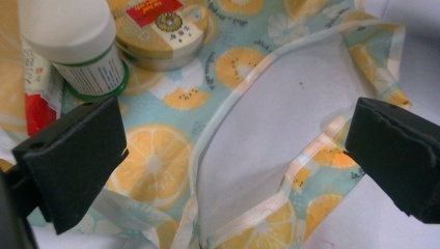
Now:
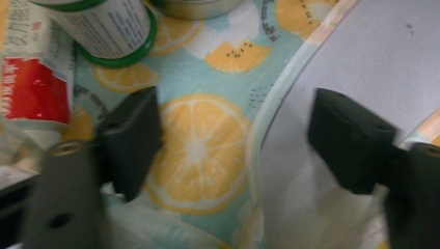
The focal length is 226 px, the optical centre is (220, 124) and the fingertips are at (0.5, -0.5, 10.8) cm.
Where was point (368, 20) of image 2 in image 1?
[276, 78]
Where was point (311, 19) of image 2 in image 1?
[238, 76]
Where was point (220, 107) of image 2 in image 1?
[172, 134]
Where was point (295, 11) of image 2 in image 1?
[228, 70]
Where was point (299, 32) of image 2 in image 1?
[229, 84]
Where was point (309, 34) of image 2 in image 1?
[236, 86]
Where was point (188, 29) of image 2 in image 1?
[152, 77]
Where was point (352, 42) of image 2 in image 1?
[264, 92]
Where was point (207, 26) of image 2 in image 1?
[166, 76]
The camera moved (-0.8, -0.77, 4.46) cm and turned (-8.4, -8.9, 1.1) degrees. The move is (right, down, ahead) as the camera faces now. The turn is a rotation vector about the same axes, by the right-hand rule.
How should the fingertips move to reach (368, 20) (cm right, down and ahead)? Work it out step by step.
Match in image 1: (276, 78)
Lens distortion: small
Without the rotation = (276, 78) rotated by (8.4, 8.9, -1.1) degrees = (317, 37)
Shift in x = 317 - 368 = -51 px
Pixels from centre = 317 - 220 = 97 px
Depth = (focal length * move right - pixels from centre * move ahead) / shift = (226 * (-0.8) - 97 * 4.46) / (-51) = (-180.8 - 432.62) / (-51) = -613.42 / (-51) = 12.0 cm
Right of the camera ~ 8.0 cm
Down from the camera ~ -5.6 cm
From the fingertips = (right, down, depth) - fingertips = (8.0, -5.6, 12.0) - (0.5, -0.5, 10.8) = (7.5, -5.1, 1.2) cm
Between the fingers? no
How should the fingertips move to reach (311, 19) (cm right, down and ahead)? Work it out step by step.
Match in image 1: (238, 76)
Lens distortion: small
Without the rotation = (238, 76) rotated by (8.4, 8.9, -1.1) degrees = (274, 37)
Shift in x = 274 - 311 = -37 px
Pixels from centre = 274 - 220 = 54 px
Depth = (focal length * move right - pixels from centre * move ahead) / shift = (226 * (-0.8) - 54 * 4.46) / (-37) = (-180.8 - 240.84) / (-37) = -421.64 / (-37) = 11.4 cm
Right of the camera ~ 4.7 cm
Down from the camera ~ -5.4 cm
From the fingertips = (right, down, depth) - fingertips = (4.7, -5.4, 11.4) - (0.5, -0.5, 10.8) = (4.2, -4.9, 0.6) cm
Between the fingers? no
